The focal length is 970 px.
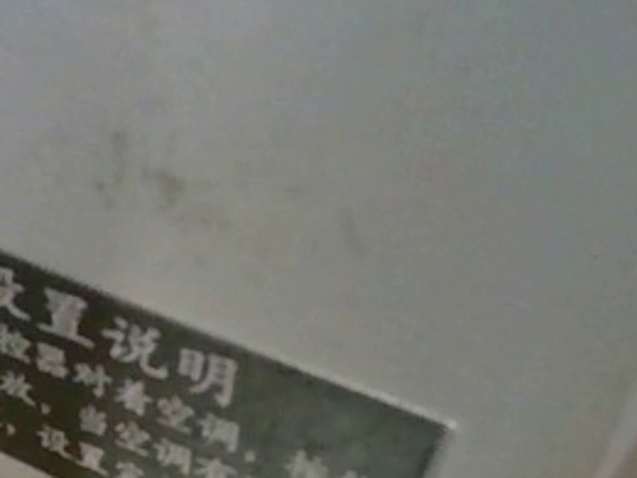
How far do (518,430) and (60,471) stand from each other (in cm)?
2.7

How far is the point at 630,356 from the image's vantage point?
0.041 meters

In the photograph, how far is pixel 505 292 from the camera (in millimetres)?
41

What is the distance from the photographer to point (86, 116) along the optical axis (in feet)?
0.136

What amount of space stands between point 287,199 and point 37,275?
0.014m

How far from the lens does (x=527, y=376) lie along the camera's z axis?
42 millimetres

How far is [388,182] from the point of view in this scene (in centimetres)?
3.9

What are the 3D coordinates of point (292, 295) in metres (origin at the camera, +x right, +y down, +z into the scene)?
(-0.001, 0.003, 0.043)

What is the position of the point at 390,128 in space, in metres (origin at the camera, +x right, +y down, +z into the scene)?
(0.003, -0.004, 0.038)

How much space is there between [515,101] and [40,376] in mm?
29

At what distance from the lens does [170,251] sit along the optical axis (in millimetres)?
44

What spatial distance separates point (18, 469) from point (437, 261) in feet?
0.103

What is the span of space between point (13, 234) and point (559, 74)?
2.6 cm

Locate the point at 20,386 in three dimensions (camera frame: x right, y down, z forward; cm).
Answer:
(-1.7, 0.8, 5.2)

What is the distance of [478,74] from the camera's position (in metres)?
0.037

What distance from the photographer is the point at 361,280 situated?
4.2 cm

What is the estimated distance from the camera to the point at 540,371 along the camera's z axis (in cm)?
4.2
